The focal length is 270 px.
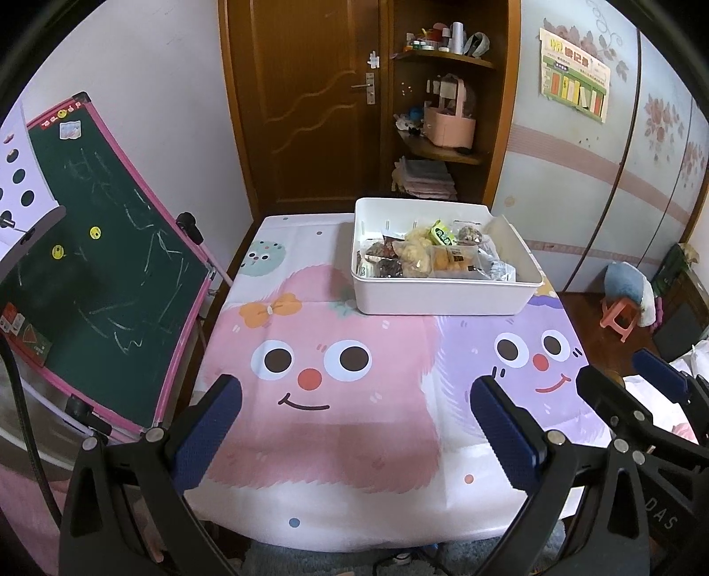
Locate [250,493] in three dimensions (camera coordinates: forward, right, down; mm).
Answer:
(253, -124, 234)

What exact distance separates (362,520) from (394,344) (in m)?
0.253

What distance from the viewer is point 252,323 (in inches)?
17.03

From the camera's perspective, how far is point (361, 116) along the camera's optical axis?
126.4 cm

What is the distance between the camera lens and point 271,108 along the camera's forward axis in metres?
1.209

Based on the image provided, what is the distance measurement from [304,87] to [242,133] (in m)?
0.461

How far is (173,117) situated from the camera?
736 millimetres

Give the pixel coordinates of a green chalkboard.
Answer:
(93, 275)

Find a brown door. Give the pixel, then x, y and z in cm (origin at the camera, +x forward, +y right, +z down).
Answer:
(306, 102), at (119.7, -25.5, -109.2)

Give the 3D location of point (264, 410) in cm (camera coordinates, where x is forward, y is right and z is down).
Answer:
(33.2, -11.9, 14.8)

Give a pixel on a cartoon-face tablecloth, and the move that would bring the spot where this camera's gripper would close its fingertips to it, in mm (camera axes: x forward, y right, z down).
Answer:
(337, 426), offset (189, -19, 124)

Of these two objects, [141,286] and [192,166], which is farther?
[192,166]

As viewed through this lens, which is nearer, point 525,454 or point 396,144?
point 525,454

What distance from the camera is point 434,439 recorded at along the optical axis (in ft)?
0.986

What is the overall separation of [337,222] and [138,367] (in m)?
0.564

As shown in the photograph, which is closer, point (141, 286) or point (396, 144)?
point (141, 286)

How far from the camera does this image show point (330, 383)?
14.19 inches

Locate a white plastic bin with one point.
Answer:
(443,304)

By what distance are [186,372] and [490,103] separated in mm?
1647

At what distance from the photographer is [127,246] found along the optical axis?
44.5 cm

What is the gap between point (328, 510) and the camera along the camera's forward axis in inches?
9.61
